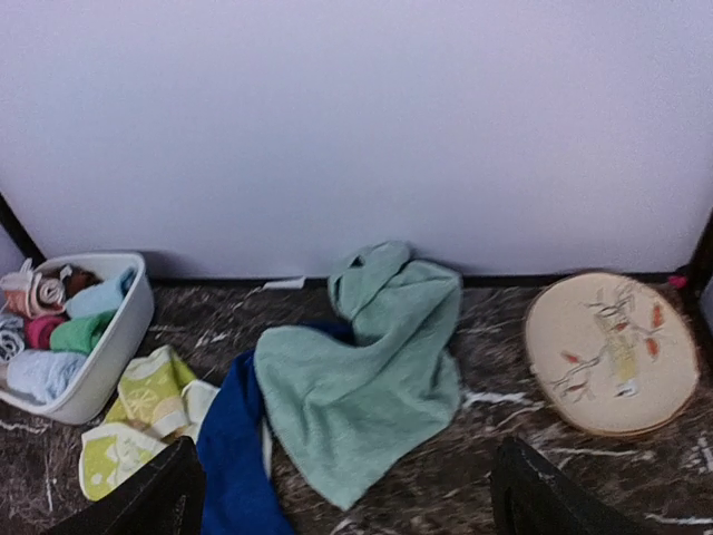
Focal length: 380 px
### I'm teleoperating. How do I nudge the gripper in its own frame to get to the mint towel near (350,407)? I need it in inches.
The hand-frame displacement from the fingertips to the mint towel near (350,407) is 0.1 in to the right, 7.3 in down and 7.7 in forward.

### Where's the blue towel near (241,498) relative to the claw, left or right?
Left, judging by the image.

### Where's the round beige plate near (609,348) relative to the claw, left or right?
Right, judging by the image.

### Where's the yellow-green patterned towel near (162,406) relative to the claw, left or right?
Left, judging by the image.

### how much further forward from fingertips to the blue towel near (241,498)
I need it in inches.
Estimated 4.4 in.

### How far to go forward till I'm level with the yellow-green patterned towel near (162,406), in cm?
That'd be 20.4 cm.

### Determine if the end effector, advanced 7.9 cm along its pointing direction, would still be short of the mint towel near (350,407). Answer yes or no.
Yes

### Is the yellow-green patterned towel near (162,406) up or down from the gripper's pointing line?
Move the gripper down.

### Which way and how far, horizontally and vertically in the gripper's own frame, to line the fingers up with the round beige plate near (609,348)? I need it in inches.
Move the gripper 10.7 in to the right and 5.0 in down.

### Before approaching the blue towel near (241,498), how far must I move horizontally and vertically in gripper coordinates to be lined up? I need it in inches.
Aligning the claw with the blue towel near (241,498) in the end effector's frame takes 3.7 in to the left and 8.8 in down.

